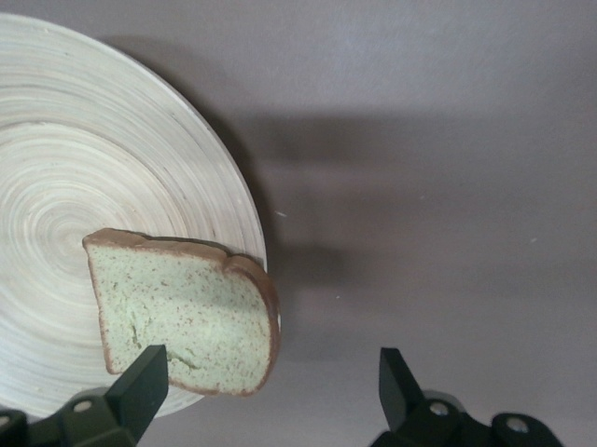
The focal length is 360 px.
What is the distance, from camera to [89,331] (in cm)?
29.7

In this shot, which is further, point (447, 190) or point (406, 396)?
point (447, 190)

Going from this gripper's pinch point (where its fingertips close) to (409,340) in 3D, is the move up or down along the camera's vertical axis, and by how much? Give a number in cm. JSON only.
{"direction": "down", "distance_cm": 3.1}

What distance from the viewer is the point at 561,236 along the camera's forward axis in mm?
239

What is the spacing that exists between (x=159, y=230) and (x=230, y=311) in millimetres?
84

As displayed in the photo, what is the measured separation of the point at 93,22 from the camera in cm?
23.4

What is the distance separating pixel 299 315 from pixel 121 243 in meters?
0.14

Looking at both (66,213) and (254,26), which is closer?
(254,26)

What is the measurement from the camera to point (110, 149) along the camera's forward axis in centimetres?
24.8

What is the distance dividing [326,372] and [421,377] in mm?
78

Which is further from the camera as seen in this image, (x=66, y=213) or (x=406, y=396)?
(x=66, y=213)

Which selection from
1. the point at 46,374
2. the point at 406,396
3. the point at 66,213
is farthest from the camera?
the point at 46,374

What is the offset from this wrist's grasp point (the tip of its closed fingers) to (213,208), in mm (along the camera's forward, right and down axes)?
(70, -46, -71)

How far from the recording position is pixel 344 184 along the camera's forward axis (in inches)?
9.75

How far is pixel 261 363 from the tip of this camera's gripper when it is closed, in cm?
7.4

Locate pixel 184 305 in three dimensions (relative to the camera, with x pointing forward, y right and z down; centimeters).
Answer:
(23.4, -7.6, 5.3)

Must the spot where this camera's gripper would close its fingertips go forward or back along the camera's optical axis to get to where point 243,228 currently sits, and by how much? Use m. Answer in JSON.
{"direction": "forward", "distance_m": 0.064}

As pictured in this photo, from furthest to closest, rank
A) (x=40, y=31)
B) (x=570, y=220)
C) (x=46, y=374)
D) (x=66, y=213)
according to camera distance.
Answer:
(x=46, y=374) > (x=66, y=213) > (x=570, y=220) > (x=40, y=31)

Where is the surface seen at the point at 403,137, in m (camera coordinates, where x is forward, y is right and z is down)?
(0.232, 0.066, -0.056)

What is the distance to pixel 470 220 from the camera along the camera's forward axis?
9.61 inches

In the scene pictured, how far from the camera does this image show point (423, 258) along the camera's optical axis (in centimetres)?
25.8

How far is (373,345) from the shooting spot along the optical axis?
0.949ft

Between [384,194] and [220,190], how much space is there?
0.11 metres

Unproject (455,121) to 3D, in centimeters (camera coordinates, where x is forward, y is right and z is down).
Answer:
(22.4, 9.7, -6.5)

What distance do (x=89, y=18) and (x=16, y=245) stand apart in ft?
0.60

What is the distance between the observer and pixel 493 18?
0.20 m

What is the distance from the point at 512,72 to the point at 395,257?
137 mm
